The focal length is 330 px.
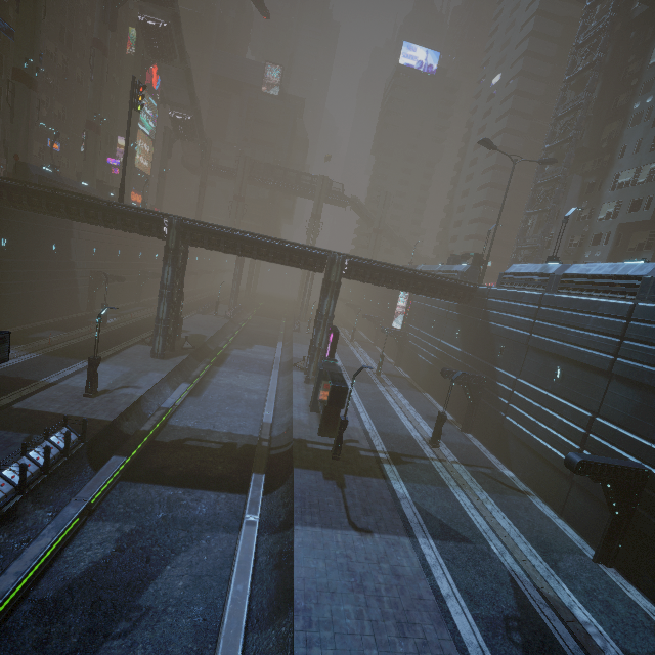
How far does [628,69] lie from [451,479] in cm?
4680

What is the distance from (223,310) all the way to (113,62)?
134 ft

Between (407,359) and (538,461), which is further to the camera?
(407,359)

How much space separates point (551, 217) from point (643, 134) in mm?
9901

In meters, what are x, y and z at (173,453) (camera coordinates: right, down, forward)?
(-8.44, 6.92, 17.94)

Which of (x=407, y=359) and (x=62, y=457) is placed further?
(x=407, y=359)

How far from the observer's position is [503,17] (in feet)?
209

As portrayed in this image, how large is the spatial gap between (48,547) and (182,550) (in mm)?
4211

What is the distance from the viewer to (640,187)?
31.3 m

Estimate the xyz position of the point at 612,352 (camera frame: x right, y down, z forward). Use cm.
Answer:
(1444, 127, 1659)

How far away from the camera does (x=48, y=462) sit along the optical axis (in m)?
13.1

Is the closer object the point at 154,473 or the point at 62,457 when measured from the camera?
the point at 62,457

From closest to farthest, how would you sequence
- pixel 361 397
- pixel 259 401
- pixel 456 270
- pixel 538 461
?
1. pixel 538 461
2. pixel 259 401
3. pixel 361 397
4. pixel 456 270

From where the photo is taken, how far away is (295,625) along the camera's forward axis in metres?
9.61

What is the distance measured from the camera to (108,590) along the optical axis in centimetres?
1052

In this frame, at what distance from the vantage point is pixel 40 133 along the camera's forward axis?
4103 centimetres

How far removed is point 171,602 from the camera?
10555mm

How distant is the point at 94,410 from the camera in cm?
1847

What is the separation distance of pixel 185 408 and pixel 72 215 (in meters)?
17.7

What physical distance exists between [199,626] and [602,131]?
176 feet

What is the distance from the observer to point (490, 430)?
24656 millimetres

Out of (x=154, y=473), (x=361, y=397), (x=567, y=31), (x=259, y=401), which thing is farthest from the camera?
(x=567, y=31)

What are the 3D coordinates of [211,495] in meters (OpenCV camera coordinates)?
(-5.49, 7.96, 15.48)
